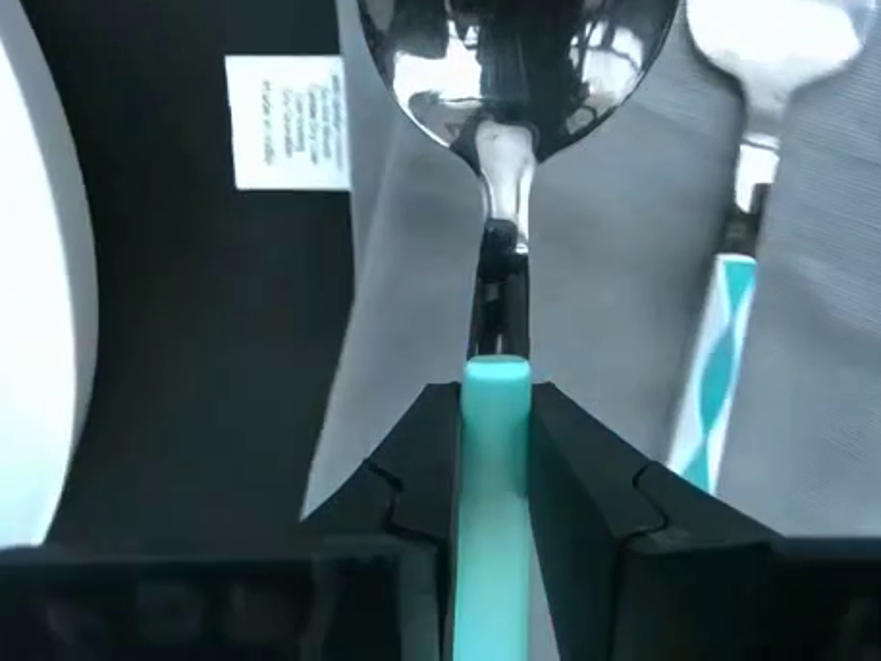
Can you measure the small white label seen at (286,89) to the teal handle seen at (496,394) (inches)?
2.8 in
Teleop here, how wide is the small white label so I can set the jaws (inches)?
0.9 in
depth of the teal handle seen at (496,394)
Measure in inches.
3.7 in
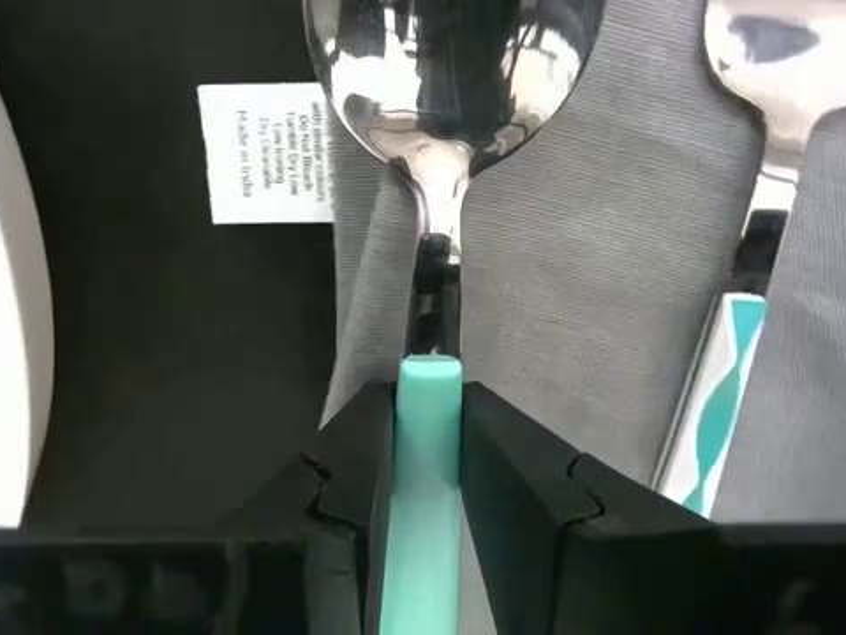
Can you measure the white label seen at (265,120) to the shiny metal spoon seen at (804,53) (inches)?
3.4 in
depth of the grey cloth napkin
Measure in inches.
3.9 in
